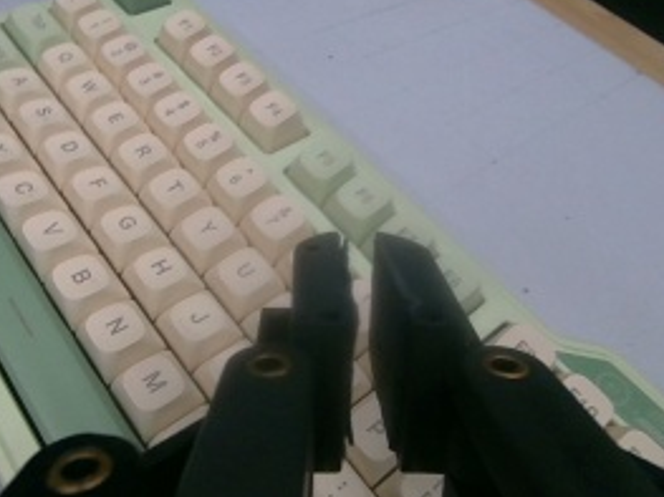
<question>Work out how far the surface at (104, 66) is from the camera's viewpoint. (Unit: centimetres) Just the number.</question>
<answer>20.1</answer>
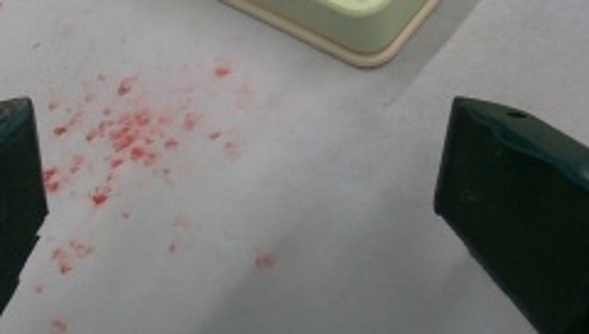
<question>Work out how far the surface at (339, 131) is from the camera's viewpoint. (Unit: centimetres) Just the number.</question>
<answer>13.6</answer>
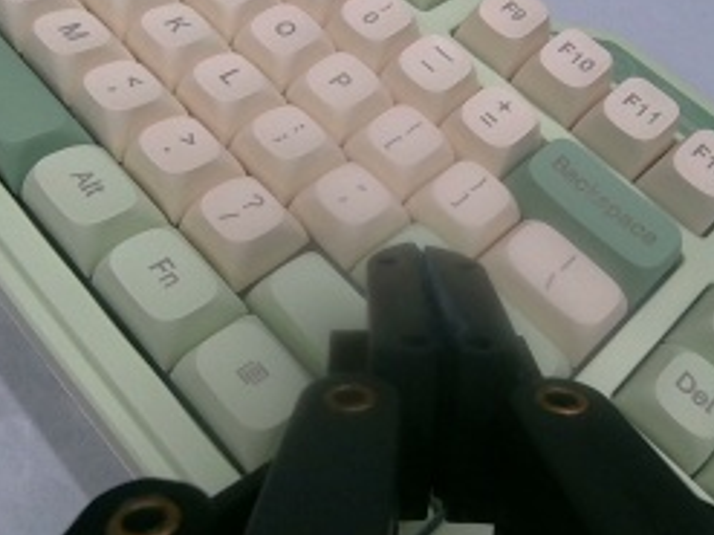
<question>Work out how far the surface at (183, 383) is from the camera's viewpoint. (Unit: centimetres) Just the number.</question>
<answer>10.2</answer>
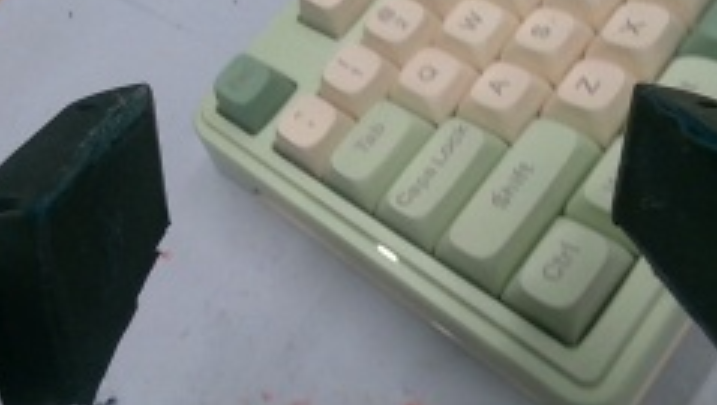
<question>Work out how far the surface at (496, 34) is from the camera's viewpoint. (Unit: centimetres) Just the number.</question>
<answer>16.6</answer>
